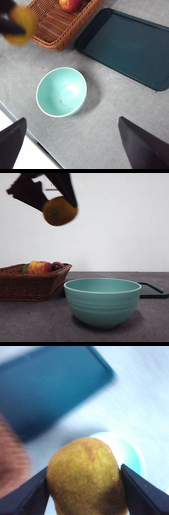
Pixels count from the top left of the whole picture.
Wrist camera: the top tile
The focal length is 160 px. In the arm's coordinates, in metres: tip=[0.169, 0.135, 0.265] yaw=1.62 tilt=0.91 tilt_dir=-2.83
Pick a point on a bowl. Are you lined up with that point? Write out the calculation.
Bowl: at (61, 92)
Spot straight below the gripper: (108, 152)
Offset right in the image ≈ -0.105 m
Offset up in the image ≈ 0.142 m
Image right, in the arm's axes = (cos(yaw), sin(yaw)) = (cos(1.62), sin(1.62)) = (-0.049, 0.999)
Image up, in the arm's axes = (-sin(yaw), cos(yaw)) = (-0.999, -0.049)
Move = offset right * image right + offset up * image up = -0.105 * (-0.049, 0.999) + 0.142 * (-0.999, -0.049) = (-0.137, -0.112) m
Target = tip + move = (0.169, 0.135) + (-0.137, -0.112) = (0.032, 0.023) m
Length of the move = sqrt((-0.137)^2 + (-0.112)^2) = 0.177 m
Lined up (within 0.02 m)? 0.177 >= 0.02, so no
